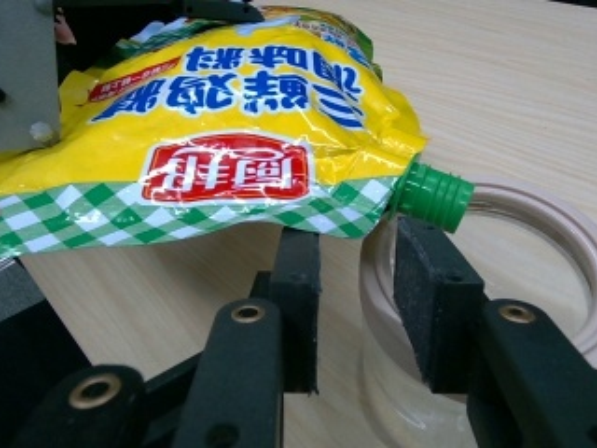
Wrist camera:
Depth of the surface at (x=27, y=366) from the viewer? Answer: Maybe 29.5 cm.
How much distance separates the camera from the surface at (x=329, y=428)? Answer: I'd say 18.4 cm.
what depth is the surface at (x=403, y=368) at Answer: The camera is 9.8 cm from the surface at (x=403, y=368).
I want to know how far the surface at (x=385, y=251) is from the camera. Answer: It's about 12.1 cm away.
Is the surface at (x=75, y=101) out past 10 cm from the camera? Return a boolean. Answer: True
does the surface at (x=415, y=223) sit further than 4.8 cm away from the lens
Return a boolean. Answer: True
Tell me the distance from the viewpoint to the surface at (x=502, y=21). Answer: Its depth is about 45.1 cm.
